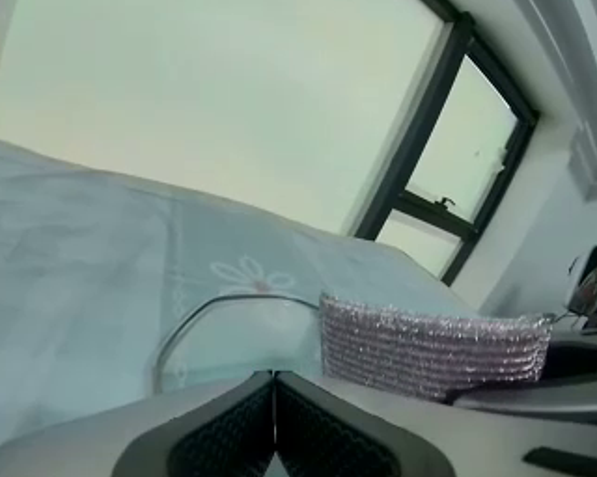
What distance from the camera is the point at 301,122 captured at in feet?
3.430

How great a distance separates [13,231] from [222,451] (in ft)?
1.243

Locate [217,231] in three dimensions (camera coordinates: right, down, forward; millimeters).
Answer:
(-154, -12, 519)

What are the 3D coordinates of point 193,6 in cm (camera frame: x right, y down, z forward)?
(-33.0, -75.9, 71.5)

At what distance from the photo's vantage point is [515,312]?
1.887m

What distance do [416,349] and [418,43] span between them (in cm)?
140.0

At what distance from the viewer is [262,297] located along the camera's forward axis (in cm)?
38.5

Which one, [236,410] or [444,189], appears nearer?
[236,410]

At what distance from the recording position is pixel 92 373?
174 millimetres

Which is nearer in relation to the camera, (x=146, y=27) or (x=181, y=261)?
(x=181, y=261)

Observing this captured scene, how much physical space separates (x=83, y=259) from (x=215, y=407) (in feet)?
1.006

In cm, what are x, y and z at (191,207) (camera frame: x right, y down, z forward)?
(-22.9, -6.6, 57.3)

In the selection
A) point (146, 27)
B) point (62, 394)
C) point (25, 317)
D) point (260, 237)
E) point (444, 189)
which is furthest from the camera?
point (444, 189)

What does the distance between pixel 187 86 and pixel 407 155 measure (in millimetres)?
932

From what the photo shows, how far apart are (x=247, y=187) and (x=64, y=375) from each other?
976 mm

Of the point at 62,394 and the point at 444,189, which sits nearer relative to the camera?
the point at 62,394

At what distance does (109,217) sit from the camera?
15.22 inches

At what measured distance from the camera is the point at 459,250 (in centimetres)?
176.3

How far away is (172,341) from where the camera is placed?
246 millimetres

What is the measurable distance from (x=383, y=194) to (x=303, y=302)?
3.127 feet

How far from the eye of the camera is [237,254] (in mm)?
472

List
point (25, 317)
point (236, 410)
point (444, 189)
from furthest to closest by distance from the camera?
point (444, 189) > point (25, 317) > point (236, 410)

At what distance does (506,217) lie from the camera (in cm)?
156.0
